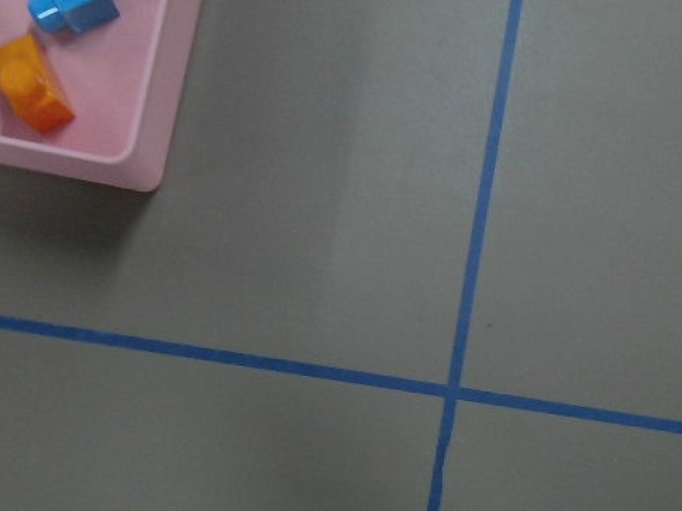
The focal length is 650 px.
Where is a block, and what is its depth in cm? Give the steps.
Position in the image: (27, 80)
Endpoints: (7, 98), (54, 74)
Apparent size = √((54 − 7)² + (98 − 74)²) = 53 px
Actual size ≈ 4.0 cm
Depth = focal length × actual size ÷ apparent size = 650 × 4.0 ÷ 53 = 49.1 cm
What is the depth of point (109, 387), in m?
0.49
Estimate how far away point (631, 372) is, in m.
0.52
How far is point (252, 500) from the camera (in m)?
0.49
